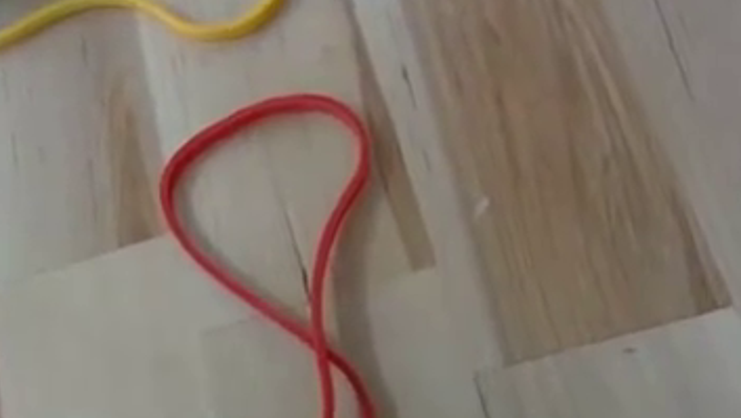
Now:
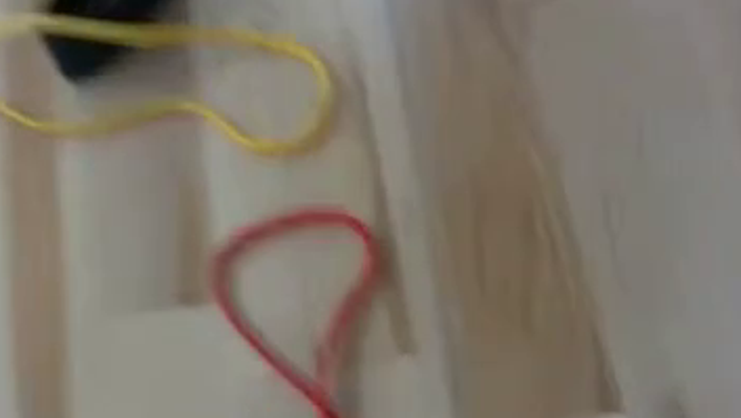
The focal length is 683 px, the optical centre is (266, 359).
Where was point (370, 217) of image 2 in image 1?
[355, 97]
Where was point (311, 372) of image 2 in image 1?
[299, 305]
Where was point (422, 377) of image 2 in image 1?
[447, 292]
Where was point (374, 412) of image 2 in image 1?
[389, 345]
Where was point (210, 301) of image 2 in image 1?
[163, 233]
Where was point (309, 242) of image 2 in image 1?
[280, 140]
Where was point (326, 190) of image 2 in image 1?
[294, 71]
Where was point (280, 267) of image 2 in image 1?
[245, 177]
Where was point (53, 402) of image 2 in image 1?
out of view
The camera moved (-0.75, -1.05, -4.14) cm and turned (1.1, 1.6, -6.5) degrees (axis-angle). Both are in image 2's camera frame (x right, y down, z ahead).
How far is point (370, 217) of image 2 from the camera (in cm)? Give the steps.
Same point in image 1: (355, 97)
Lens distortion: small
Corrected for the turn = (355, 97) rotated by (-1.1, -1.6, 6.5) degrees = (363, 123)
Disparity in y = 123 − 217 = -94 px
Pixels from centre = 123 − 359 = -236 px
Depth = (focal length × move down − pixels from centre × move ahead) ÷ disparity = (683 × (-1.05) − (-236) × (-4.14)) ÷ (-94) = (-717.15 − 977.04) ÷ (-94) = -1694.19 ÷ (-94) = 18.0 cm
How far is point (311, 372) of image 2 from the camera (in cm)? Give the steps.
Same point in image 1: (299, 305)
Lens distortion: small
Corrected for the turn = (299, 305) rotated by (-1.1, -1.6, 6.5) degrees = (285, 321)
Disparity in y = 321 − 372 = -51 px
Pixels from centre = 321 − 359 = -38 px
Depth = (focal length × move down − pixels from centre × move ahead) ÷ disparity = (683 × (-1.05) − (-38) × (-4.14)) ÷ (-51) = (-717.15 − 157.32) ÷ (-51) = -874.47 ÷ (-51) = 17.1 cm
